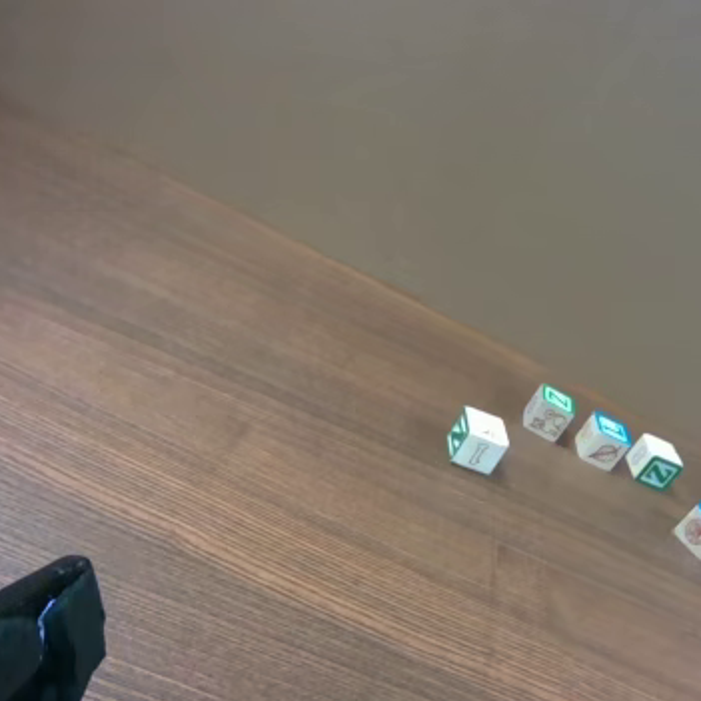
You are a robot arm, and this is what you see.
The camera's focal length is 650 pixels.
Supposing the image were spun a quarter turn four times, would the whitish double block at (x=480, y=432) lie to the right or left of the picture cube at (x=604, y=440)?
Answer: Left
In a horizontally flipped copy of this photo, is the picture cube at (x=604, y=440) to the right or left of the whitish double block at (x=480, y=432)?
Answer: Left
